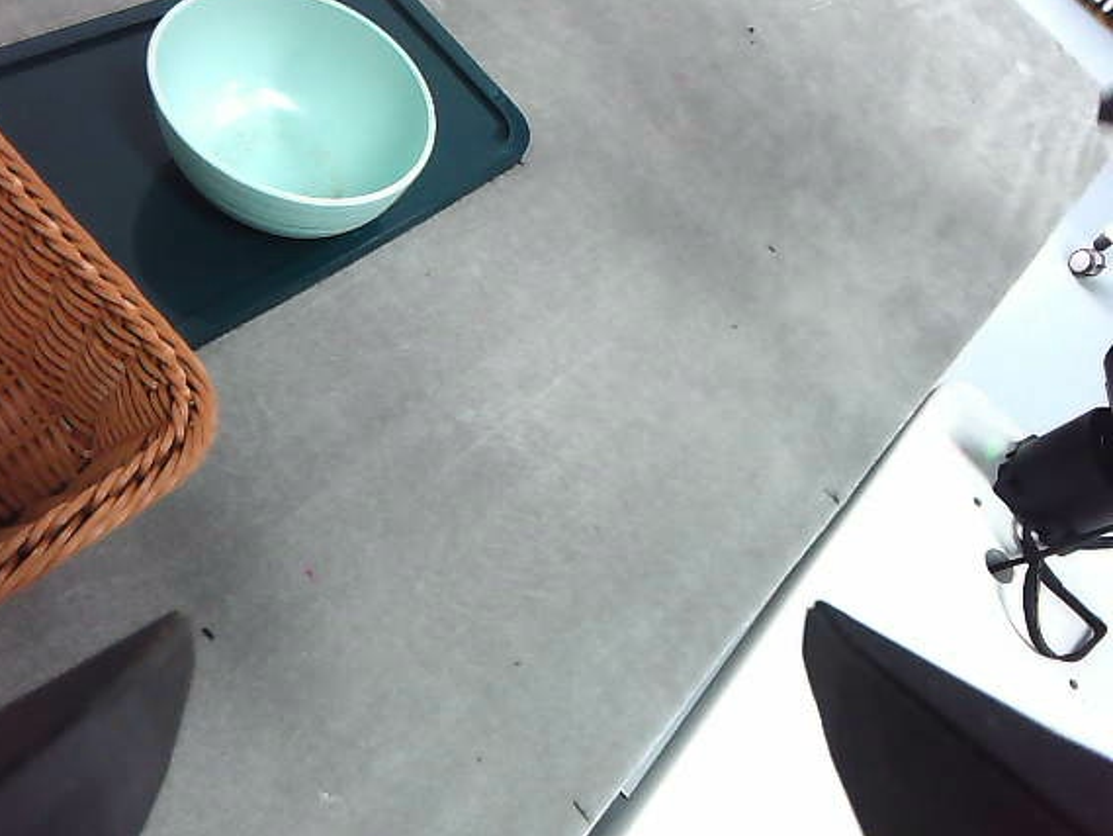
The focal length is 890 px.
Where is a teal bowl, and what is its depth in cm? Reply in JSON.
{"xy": [294, 108], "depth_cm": 43.4}
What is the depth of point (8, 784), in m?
0.084
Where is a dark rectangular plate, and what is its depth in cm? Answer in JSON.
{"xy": [67, 94], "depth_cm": 40.2}
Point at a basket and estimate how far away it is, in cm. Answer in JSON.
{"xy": [77, 408], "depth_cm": 32.6}
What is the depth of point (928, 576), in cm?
47.1
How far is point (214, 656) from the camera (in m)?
0.324
